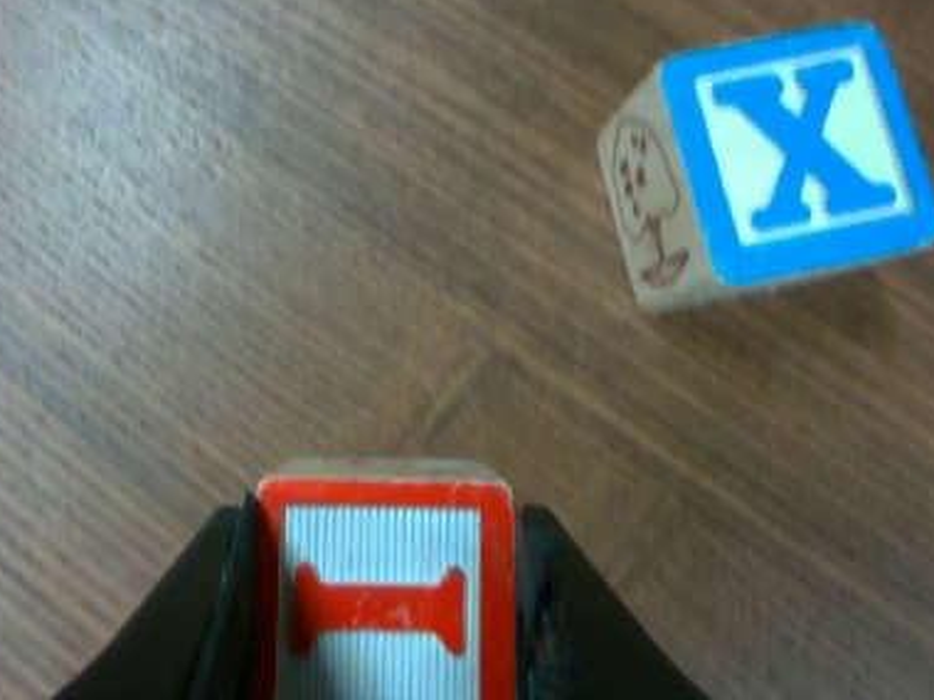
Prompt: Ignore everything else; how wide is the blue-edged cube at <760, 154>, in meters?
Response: Approximately 0.040m.

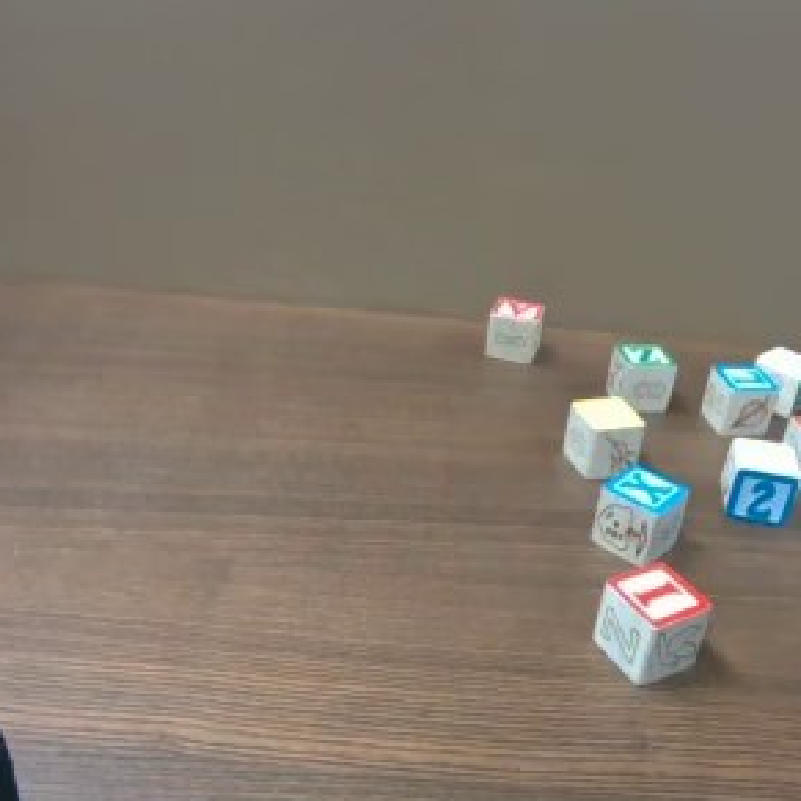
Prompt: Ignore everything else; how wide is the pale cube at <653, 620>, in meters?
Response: Approximately 0.046m.

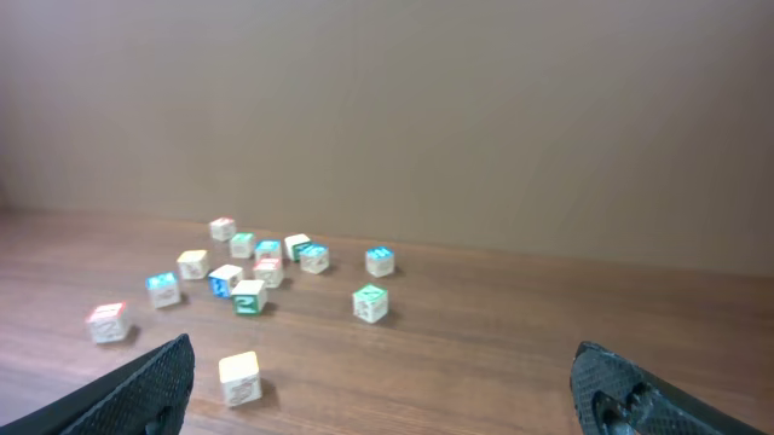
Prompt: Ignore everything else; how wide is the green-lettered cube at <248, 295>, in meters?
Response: Approximately 0.040m.

